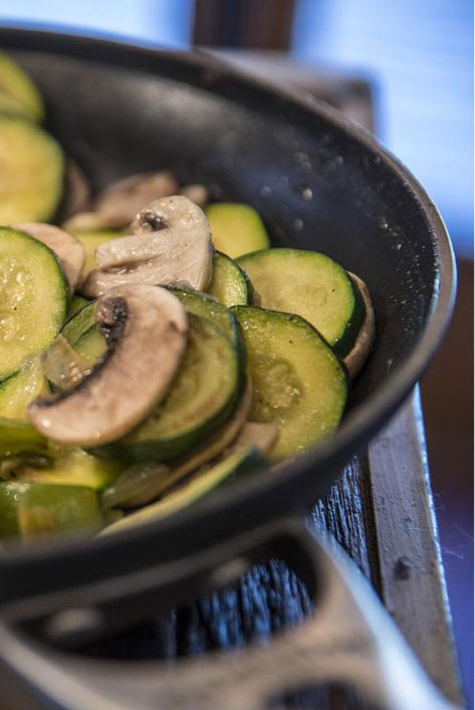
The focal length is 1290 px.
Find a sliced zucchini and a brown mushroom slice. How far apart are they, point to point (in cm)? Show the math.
Sliced zucchini: pixel (196, 487), depth: about 36.6 cm
Brown mushroom slice: pixel (119, 369), depth: about 38.5 cm
Offset across the image: about 4.1 cm
Depth offset = 38.5 - 36.6 = 1.9 cm
Distance = sqrt(offset across the image^2 + depth offset^2) = sqrt(4.1^2 + 1.9^2) = 4.5 cm
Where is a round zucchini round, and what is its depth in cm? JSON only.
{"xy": [292, 379], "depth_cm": 40.7}
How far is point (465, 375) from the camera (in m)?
0.548
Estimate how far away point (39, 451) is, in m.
0.397
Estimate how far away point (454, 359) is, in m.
0.561
